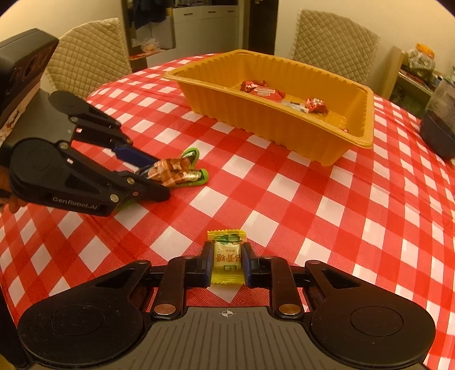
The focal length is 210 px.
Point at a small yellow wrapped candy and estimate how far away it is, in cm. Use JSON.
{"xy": [227, 255], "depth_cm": 13.9}
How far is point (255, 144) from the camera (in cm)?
25.8
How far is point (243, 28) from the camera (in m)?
2.370
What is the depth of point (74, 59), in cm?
59.8
